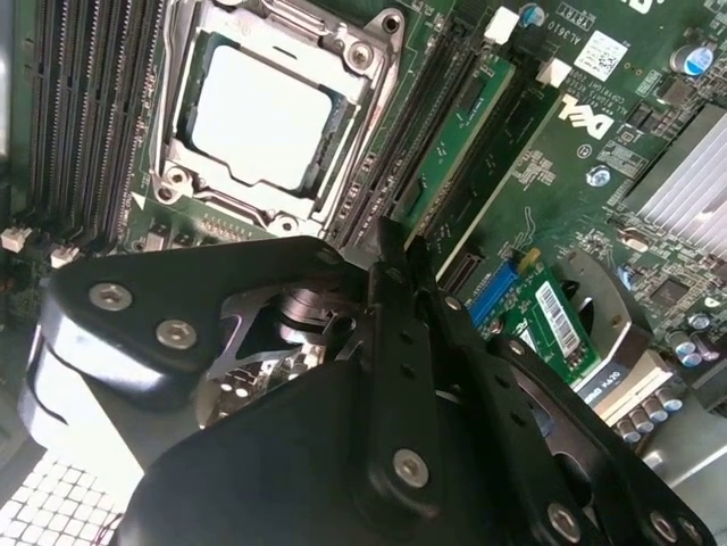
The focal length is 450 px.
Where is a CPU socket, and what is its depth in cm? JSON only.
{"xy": [278, 88], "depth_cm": 15.3}
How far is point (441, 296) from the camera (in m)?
0.13
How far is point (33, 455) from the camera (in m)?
0.19
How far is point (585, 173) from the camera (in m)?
0.17
